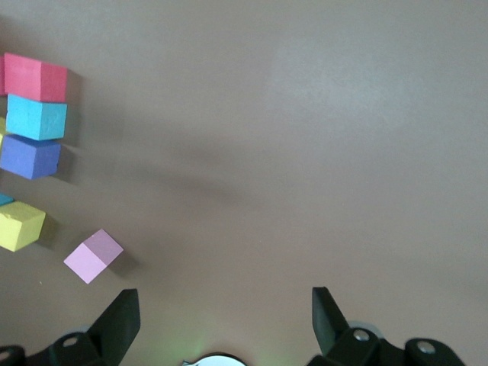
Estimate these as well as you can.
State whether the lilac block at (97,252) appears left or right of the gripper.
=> Easy: left.
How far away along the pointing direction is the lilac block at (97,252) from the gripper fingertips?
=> Around 35.2 centimetres to go.
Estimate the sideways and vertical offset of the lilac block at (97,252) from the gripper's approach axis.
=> Move 25.0 centimetres to the left and 10.2 centimetres down.
